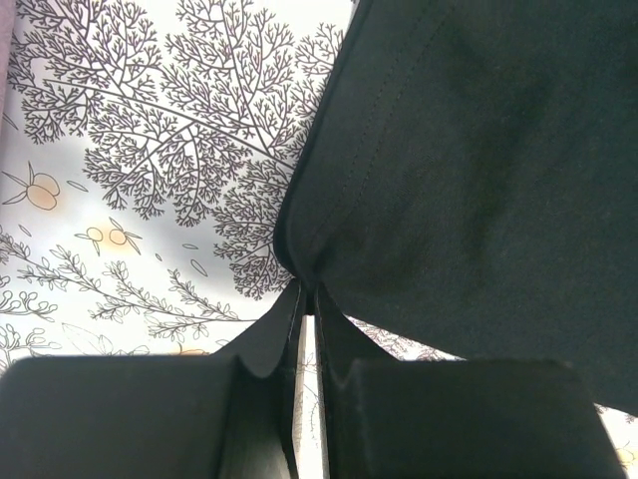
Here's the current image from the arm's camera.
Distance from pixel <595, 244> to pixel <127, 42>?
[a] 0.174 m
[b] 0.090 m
a
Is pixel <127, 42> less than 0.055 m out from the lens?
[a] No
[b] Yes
a
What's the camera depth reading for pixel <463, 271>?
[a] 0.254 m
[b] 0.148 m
b
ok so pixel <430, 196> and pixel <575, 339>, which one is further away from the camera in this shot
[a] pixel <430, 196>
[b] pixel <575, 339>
b
